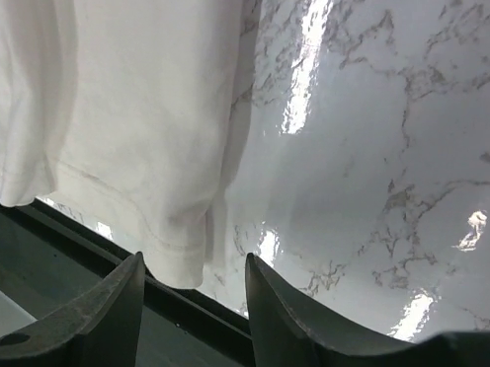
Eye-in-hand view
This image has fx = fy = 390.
the cloth seen at 78,86 fingertip range: 0.108 m
